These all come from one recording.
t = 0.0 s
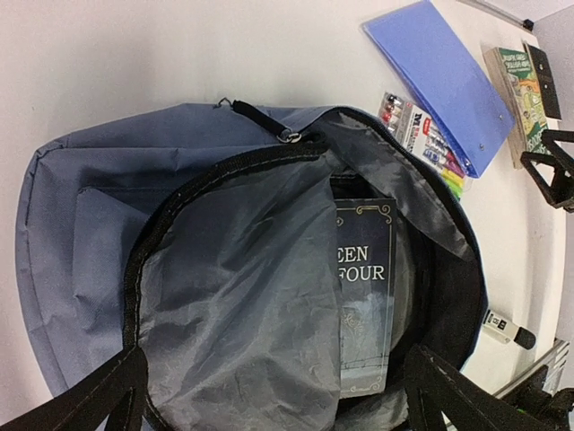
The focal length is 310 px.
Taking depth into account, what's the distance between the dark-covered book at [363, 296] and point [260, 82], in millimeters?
235 millimetres.
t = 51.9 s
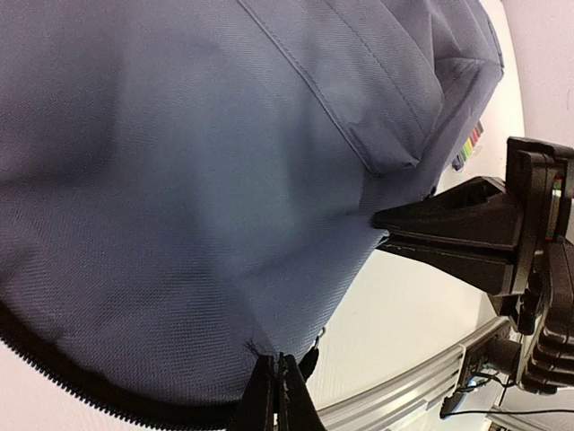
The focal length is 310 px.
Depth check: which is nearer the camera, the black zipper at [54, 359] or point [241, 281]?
The black zipper at [54, 359].
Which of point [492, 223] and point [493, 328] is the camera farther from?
Point [493, 328].
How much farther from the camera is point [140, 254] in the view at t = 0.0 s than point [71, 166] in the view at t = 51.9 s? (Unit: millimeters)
41 millimetres.
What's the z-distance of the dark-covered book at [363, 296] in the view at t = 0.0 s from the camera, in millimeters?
279 millimetres.
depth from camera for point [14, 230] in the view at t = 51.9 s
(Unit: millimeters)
92 millimetres.
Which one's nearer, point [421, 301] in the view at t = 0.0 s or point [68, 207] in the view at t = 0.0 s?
Point [68, 207] in the view at t = 0.0 s.
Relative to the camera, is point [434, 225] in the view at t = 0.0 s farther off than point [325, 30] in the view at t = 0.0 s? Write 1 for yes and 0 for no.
0
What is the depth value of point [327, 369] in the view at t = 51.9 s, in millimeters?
275 millimetres.
